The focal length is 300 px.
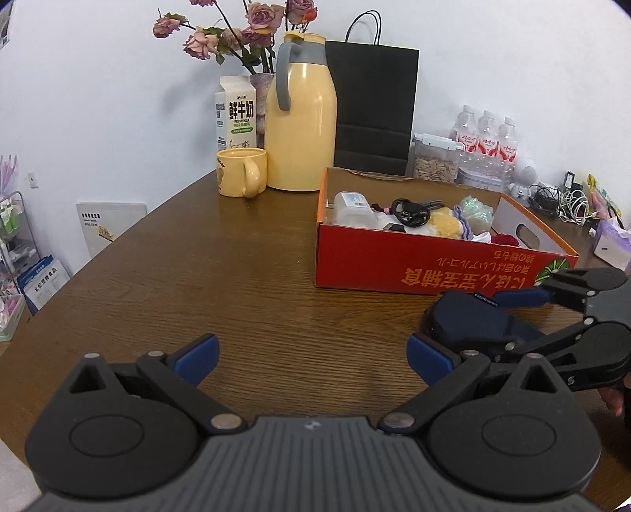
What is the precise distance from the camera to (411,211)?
34.5cm

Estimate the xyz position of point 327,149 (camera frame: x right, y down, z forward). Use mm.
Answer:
(27, -219, 537)

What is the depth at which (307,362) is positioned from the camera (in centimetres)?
22.0

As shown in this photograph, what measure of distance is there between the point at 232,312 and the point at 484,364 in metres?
0.223

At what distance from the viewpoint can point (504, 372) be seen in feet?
0.261

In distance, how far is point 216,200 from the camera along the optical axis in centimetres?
50.0

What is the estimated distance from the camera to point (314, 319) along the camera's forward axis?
26.1cm

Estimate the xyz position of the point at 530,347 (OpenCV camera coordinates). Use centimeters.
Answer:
(14.2, 5.5, 14.8)

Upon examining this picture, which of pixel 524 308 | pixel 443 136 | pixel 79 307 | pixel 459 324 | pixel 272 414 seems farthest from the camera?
pixel 443 136

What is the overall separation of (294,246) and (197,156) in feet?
2.001

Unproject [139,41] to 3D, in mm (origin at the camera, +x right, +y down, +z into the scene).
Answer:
(-545, -697, 601)

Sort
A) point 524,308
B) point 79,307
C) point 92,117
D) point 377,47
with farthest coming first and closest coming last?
point 92,117 → point 377,47 → point 524,308 → point 79,307

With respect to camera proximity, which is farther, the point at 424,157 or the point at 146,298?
the point at 424,157

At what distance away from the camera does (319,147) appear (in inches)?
20.57

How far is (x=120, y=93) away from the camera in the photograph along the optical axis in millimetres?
696

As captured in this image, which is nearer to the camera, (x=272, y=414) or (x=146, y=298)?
(x=272, y=414)

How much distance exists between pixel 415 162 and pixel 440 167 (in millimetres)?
59

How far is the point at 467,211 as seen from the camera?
41.3 cm

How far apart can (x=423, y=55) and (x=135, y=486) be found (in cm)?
84.0

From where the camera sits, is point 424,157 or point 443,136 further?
point 443,136

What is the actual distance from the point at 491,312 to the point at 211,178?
1.946ft

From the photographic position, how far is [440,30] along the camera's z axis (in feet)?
1.707

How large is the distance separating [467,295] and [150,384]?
266mm
